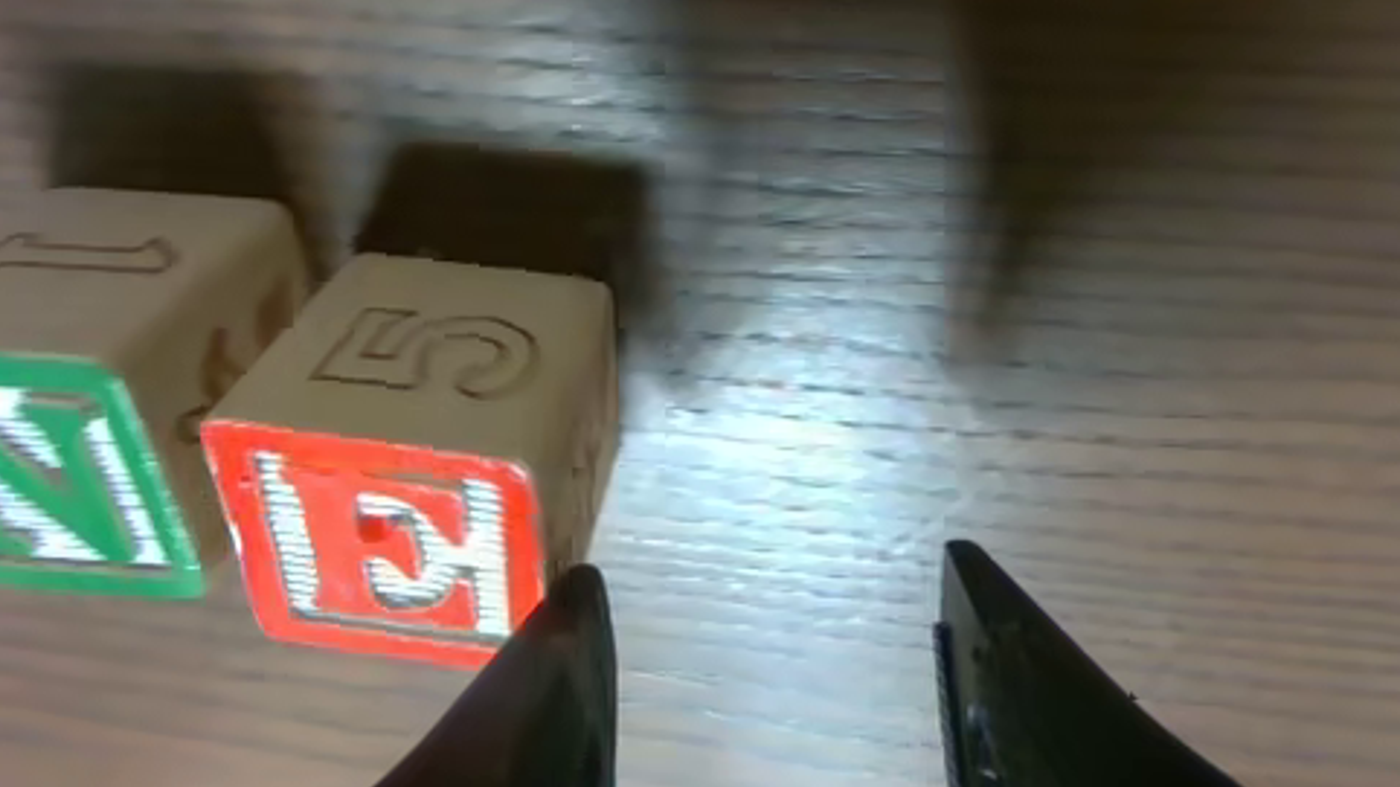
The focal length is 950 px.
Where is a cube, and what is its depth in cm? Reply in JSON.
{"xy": [33, 370], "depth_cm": 8.0}
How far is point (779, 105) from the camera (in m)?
0.09
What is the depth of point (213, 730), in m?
0.16
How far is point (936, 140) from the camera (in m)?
0.09
